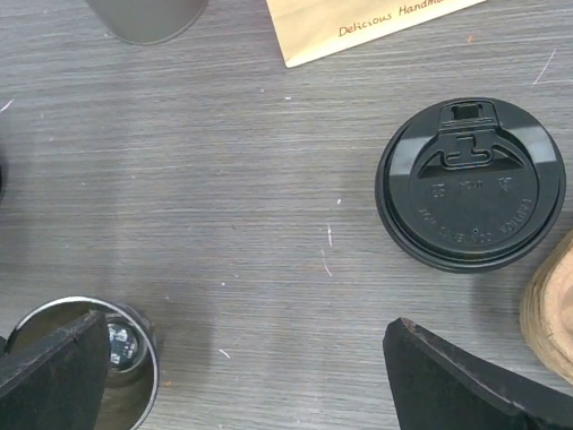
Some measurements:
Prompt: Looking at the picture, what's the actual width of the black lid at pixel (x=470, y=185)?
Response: 8.9 cm, roughly.

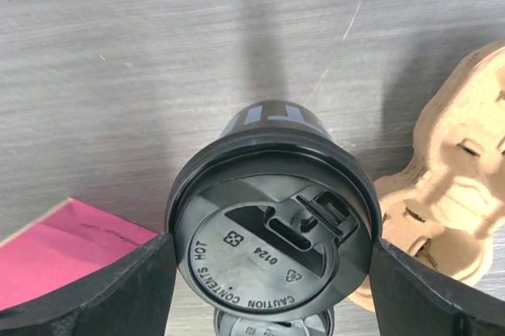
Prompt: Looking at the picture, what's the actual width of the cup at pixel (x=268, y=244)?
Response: 8.2 cm, roughly.

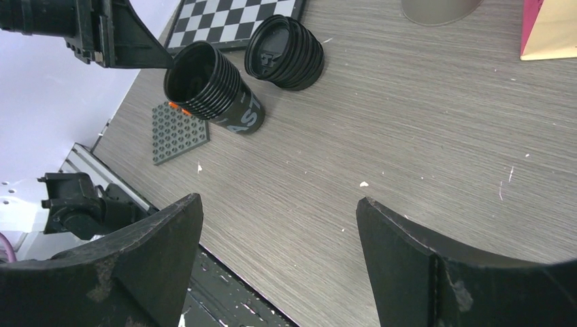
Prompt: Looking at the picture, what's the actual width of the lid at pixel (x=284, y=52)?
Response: 11.6 cm, roughly.

